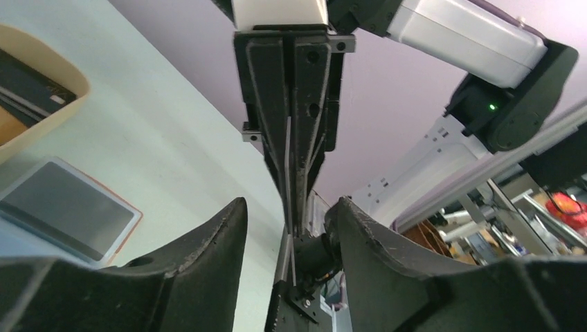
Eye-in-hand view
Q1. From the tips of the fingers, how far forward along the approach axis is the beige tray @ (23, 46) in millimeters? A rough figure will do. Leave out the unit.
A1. 220

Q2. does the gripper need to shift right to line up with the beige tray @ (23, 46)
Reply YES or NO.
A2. NO.

